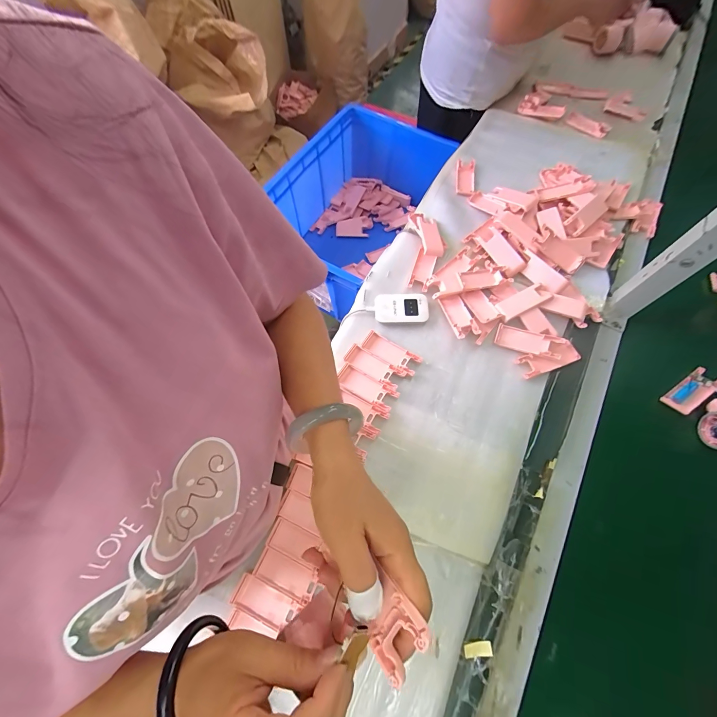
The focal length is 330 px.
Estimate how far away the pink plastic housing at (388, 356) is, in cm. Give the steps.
Edge pixels: (361, 343), (413, 374)
Actual span ≈ 10.5 cm
Span in pixels = √((413 − 361)² + (374 − 343)²) = 61 px
Depth = focal length × actual span / span in pixels = 330 × 10.5 / 61 = 56.8 cm
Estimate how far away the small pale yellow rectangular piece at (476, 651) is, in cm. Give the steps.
Edge pixels: (463, 652), (492, 648)
Actual span ≈ 3.8 cm
Span in pixels = √((492 − 463)² + (652 − 648)²) = 29 px
Depth = focal length × actual span / span in pixels = 330 × 3.8 / 29 = 43.2 cm
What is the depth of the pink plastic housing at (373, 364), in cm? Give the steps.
Edge pixels: (345, 355), (396, 387)
Actual span ≈ 10.3 cm
Span in pixels = √((396 − 345)² + (387 − 355)²) = 60 px
Depth = focal length × actual span / span in pixels = 330 × 10.3 / 60 = 56.7 cm
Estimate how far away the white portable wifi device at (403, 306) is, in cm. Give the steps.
Edge pixels: (371, 309), (428, 308)
Actual span ≈ 10.5 cm
Span in pixels = √((428 − 371)² + (309 − 308)²) = 57 px
Depth = focal length × actual span / span in pixels = 330 × 10.5 / 57 = 60.8 cm
